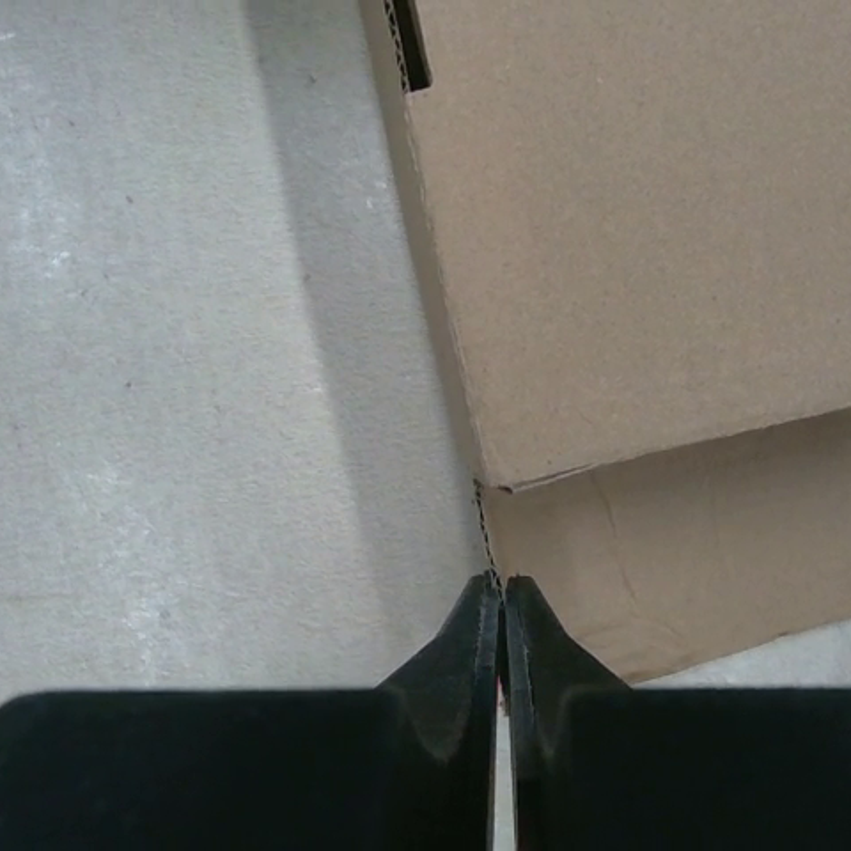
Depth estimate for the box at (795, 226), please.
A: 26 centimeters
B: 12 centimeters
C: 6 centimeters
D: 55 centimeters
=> B
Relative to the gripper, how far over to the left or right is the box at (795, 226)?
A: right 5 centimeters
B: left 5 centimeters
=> A
